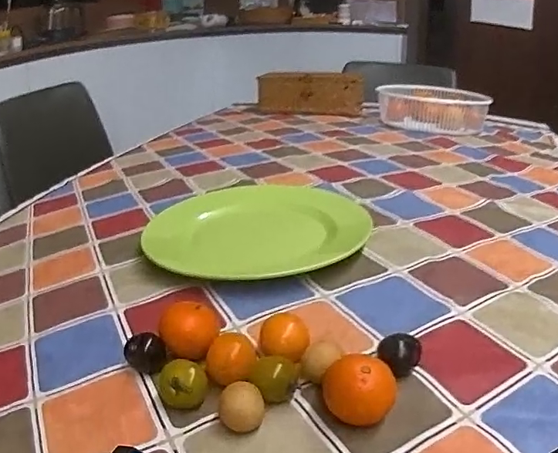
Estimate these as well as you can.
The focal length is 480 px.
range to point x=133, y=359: 28.5cm.
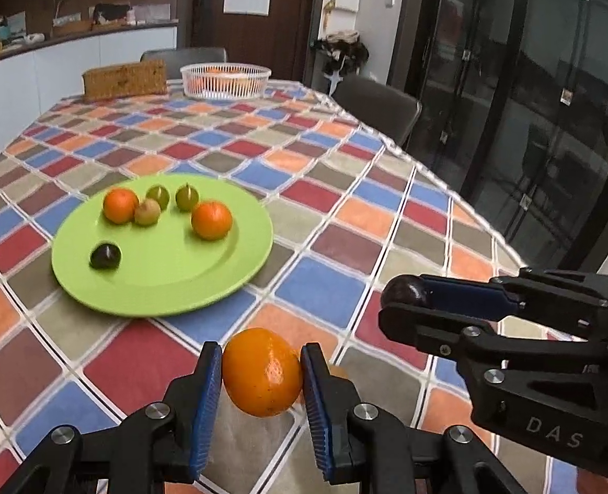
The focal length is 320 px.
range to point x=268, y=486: 15.0cm.
